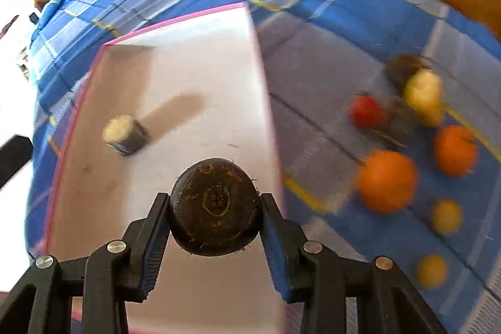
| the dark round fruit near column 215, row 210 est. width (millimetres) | 40 |
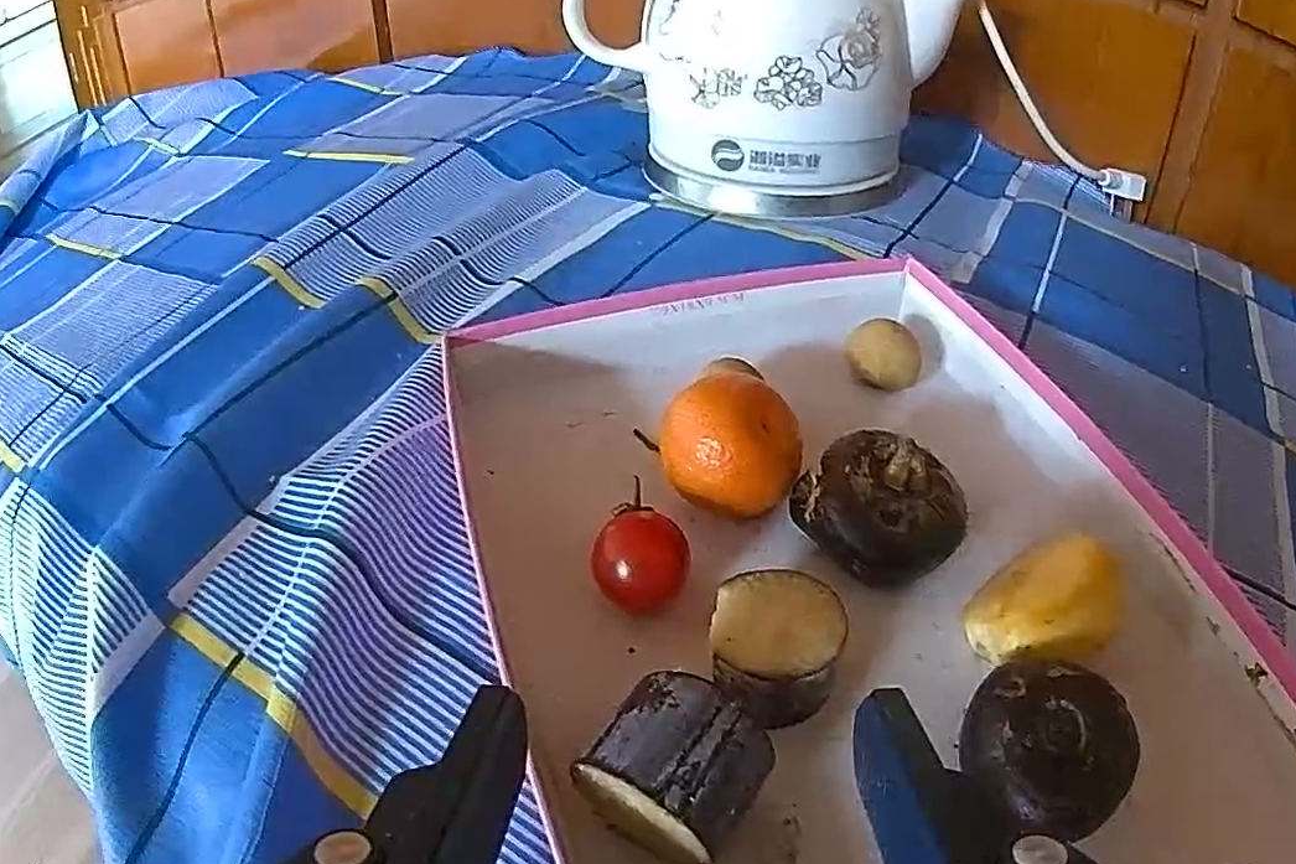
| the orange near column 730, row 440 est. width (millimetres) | 41 |
